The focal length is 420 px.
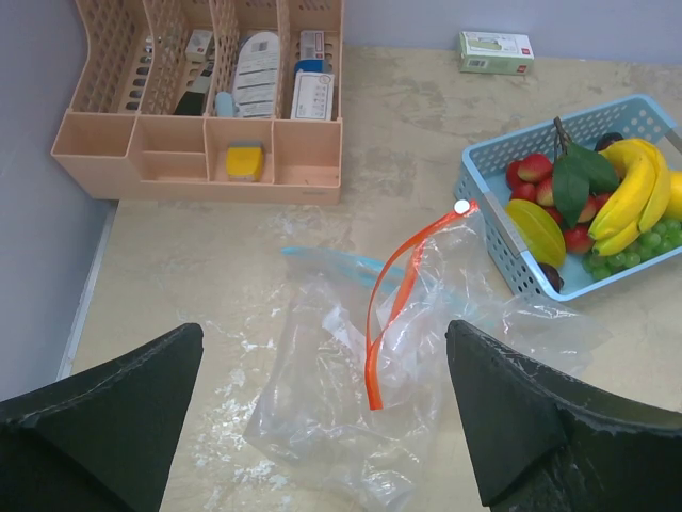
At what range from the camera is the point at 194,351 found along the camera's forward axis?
0.139m

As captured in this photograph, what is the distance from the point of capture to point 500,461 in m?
0.100

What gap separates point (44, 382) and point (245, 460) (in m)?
0.248

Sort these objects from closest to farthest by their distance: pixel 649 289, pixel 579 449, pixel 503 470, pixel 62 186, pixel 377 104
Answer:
pixel 579 449 < pixel 503 470 < pixel 62 186 < pixel 649 289 < pixel 377 104

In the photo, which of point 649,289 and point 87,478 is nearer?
point 87,478

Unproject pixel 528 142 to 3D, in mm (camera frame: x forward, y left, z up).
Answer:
(532, -235, 151)

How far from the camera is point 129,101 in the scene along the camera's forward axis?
1.951 feet

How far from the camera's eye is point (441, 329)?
39.8cm

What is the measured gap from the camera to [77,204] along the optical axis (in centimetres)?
51.5

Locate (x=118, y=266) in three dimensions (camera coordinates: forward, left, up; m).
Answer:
(0.500, 0.277, -0.008)

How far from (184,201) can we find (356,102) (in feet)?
0.955

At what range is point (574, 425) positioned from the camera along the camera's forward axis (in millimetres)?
69

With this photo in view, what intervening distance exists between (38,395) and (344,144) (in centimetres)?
54.9

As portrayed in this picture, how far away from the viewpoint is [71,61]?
1.655 feet

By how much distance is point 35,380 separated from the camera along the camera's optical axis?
0.447 m

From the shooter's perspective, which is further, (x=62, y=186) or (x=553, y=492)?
(x=62, y=186)

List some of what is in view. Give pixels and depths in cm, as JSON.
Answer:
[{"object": "crumpled bag", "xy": [353, 417], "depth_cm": 41.0}]

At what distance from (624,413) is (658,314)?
1.840ft
